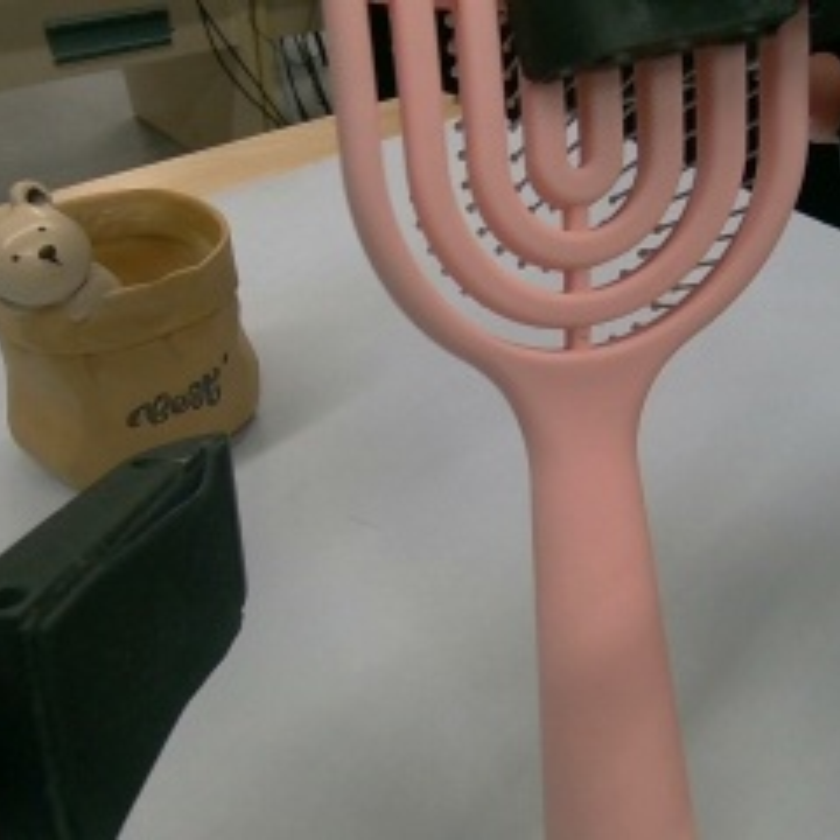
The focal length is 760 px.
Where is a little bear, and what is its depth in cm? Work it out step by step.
Location: (33, 267)
Edge pixels: (9, 307), (76, 221)
Size in pixels = √((76 - 9)² + (307 - 221)²) = 109 px
Actual size ≈ 3.0 cm
Depth = focal length × actual size / size in pixels = 760 × 3.0 / 109 = 20.9 cm
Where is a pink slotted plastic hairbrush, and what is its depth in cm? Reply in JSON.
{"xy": [572, 383], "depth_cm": 12.5}
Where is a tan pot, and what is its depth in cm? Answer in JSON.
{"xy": [131, 379], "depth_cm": 24.0}
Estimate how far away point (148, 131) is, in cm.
188.3
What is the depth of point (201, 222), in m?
0.27
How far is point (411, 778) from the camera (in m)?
0.20
